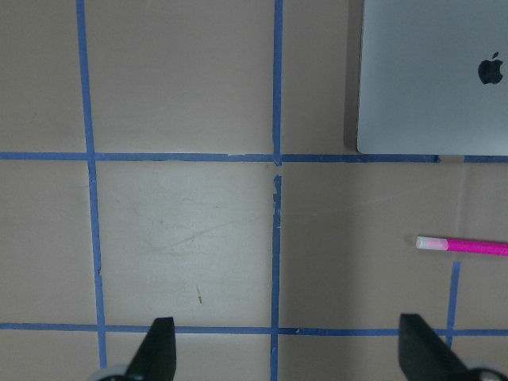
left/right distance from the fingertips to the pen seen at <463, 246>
right by 254 millimeters
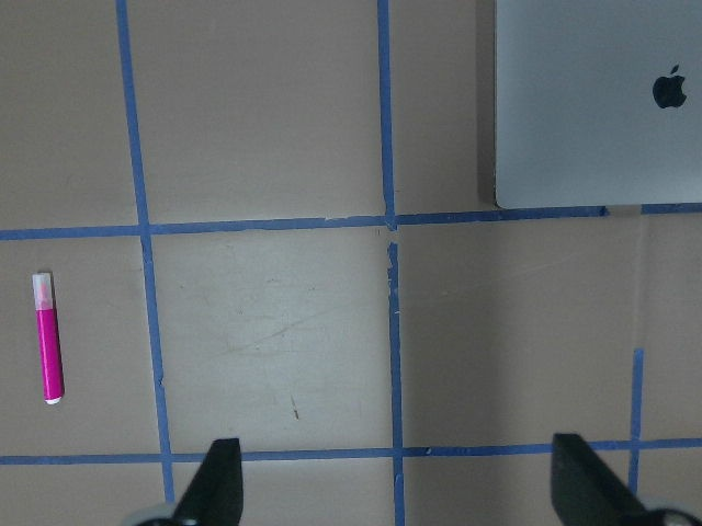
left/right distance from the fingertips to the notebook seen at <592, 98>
right by 201 millimeters
